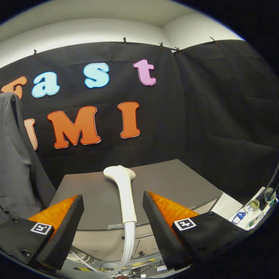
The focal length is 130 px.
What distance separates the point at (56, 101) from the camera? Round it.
74cm
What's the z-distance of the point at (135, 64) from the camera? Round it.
89cm
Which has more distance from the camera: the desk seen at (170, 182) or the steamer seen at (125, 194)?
the desk
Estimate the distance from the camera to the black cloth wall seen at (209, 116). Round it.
92cm
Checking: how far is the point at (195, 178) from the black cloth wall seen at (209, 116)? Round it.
72cm
